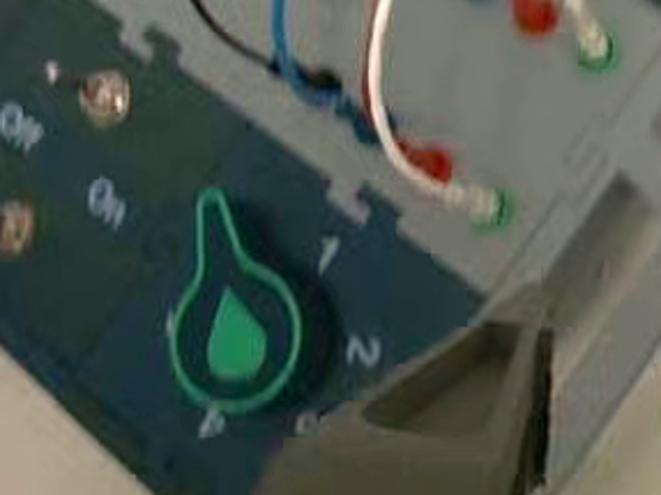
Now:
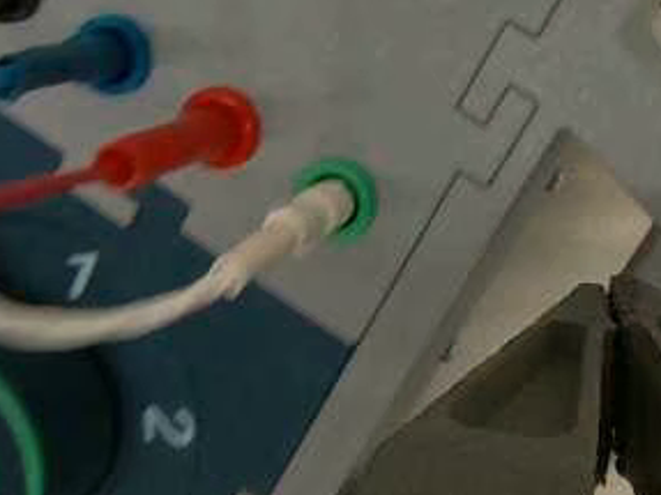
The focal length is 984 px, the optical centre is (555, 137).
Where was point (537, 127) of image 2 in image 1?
[606, 169]
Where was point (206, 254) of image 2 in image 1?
[409, 241]
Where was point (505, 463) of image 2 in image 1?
on the gripper
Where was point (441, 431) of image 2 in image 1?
on the gripper
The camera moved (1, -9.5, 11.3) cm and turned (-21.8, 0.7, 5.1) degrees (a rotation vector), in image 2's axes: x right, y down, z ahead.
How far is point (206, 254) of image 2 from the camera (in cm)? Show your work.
Same point in image 1: (409, 241)
Lens distortion: small
Corrected for the turn = (409, 241) rotated by (21.8, -0.7, -5.1) degrees = (385, -127)
Parallax in y = -127 − 254 = -381 px
Pixels from centre = -127 − 137 = -264 px
Depth = (focal length × move down − pixels from centre × move ahead) ÷ parallax = (984 × (-9.5) − (-264) × 11.3) ÷ (-381) = (-9348 − (-2983.2)) ÷ (-381) = -6364.8 ÷ (-381) = 16.7 cm
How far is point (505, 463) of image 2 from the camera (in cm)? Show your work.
Same point in image 1: it moves with the camera, so can't triangulate
Depth by eye ≈ 7.9 cm
